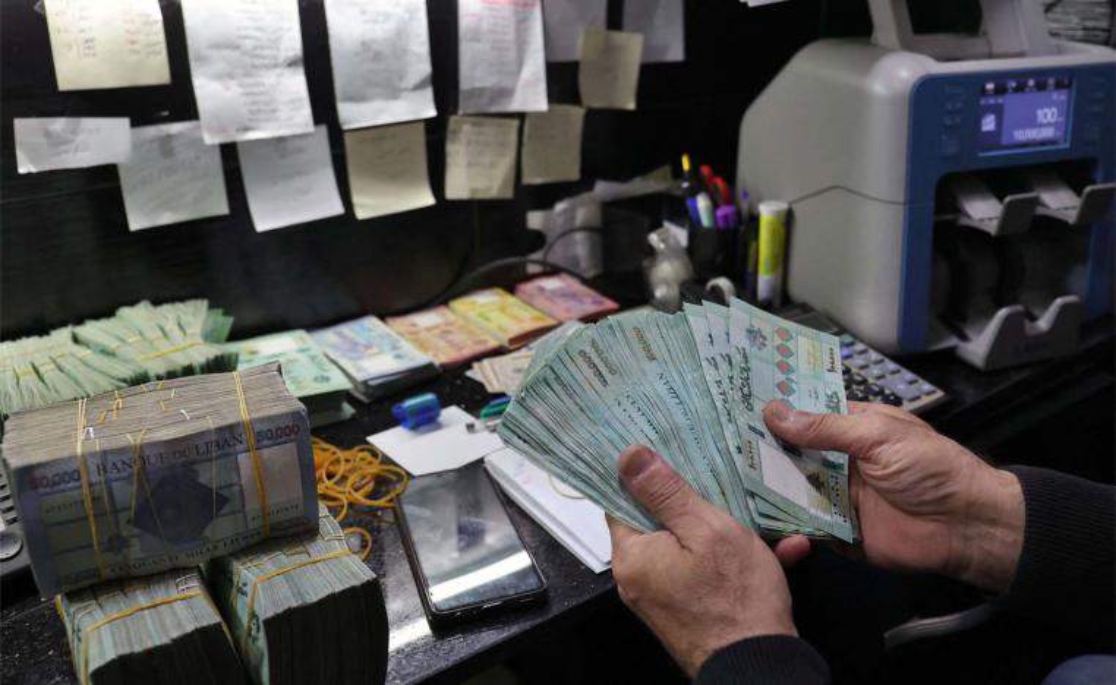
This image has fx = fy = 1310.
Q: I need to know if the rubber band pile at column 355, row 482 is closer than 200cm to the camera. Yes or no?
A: Yes.
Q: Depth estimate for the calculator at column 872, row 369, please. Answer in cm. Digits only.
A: 112.2
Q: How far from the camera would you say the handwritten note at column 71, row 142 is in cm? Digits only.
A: 103.8
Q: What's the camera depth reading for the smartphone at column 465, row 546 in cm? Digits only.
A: 91.8
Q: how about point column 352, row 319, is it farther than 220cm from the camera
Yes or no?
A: No.
